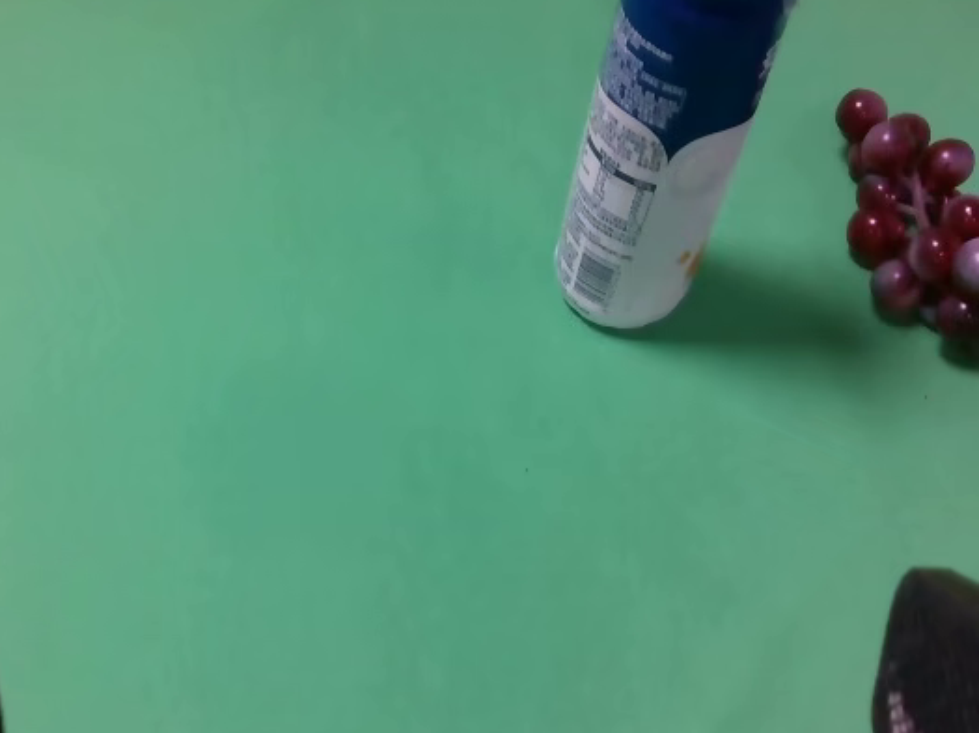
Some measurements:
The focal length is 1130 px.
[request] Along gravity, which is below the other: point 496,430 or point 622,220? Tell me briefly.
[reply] Of point 496,430 and point 622,220, point 496,430 is lower.
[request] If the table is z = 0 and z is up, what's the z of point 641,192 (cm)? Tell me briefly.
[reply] Point 641,192 is 8 centimetres above the table.
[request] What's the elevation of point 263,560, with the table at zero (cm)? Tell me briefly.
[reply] Point 263,560 is 0 centimetres above the table.
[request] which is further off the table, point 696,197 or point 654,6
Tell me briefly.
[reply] The one that's higher is point 654,6.
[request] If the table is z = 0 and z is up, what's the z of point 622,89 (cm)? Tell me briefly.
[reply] Relative to the table, the height of point 622,89 is 11 centimetres.
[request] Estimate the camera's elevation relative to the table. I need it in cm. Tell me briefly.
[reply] The lens's height over the table is 35 centimetres.
